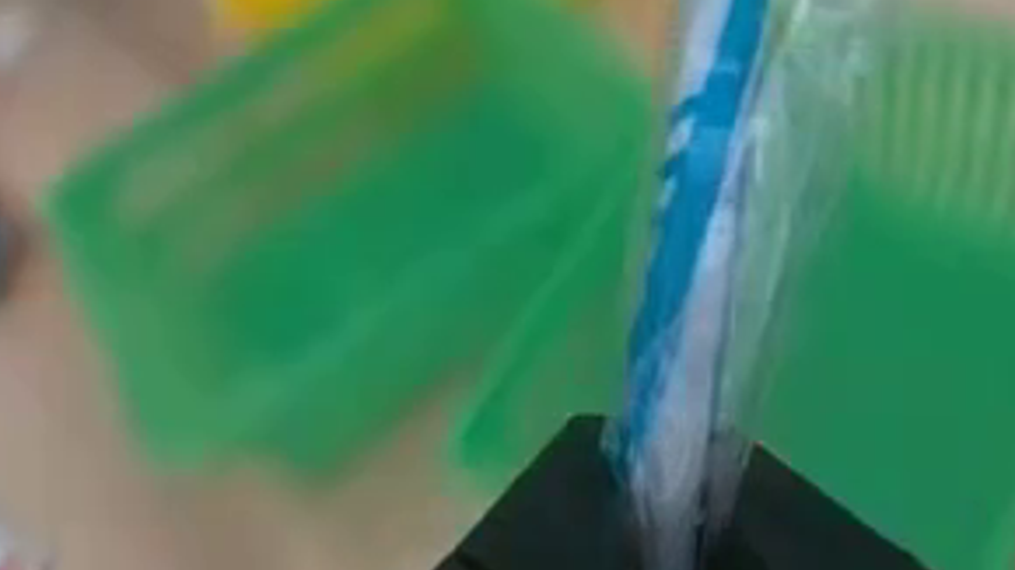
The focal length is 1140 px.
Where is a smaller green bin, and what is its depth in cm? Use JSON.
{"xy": [313, 225], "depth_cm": 36.5}
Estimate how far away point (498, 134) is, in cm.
36.4
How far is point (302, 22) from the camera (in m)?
0.337
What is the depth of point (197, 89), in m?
0.332
